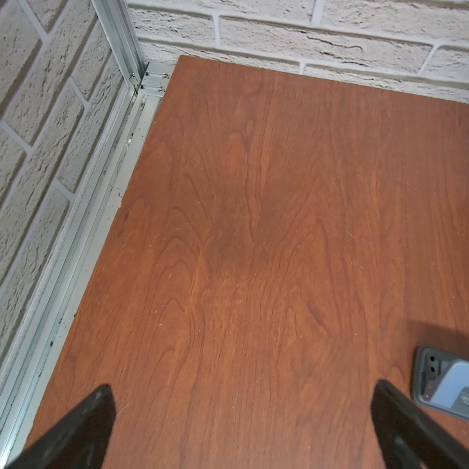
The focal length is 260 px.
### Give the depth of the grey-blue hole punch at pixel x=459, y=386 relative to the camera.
Depth: 0.251 m.

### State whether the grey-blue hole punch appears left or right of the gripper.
From what I can see, right.

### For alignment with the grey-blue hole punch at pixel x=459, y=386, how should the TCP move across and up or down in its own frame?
It's 0.204 m right and 0.141 m down.

